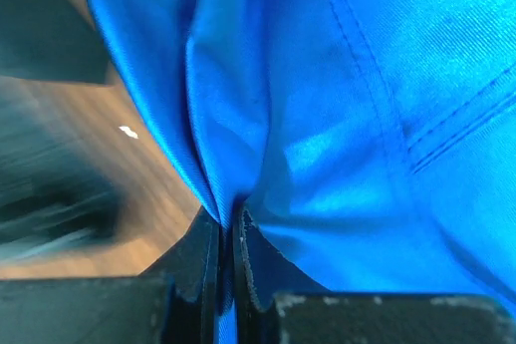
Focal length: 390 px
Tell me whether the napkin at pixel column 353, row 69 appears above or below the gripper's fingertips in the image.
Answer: above
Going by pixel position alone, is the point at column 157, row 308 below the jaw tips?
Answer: yes
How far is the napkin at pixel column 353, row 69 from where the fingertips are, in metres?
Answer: 0.068
